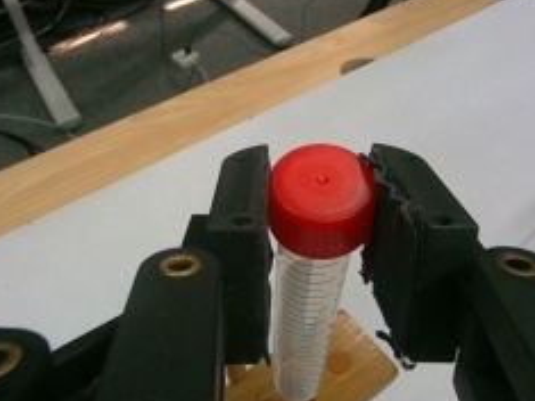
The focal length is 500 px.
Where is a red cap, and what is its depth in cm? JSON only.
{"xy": [322, 176], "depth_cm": 8.7}
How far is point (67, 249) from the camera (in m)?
0.35
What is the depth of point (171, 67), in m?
1.61
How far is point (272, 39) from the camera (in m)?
1.67
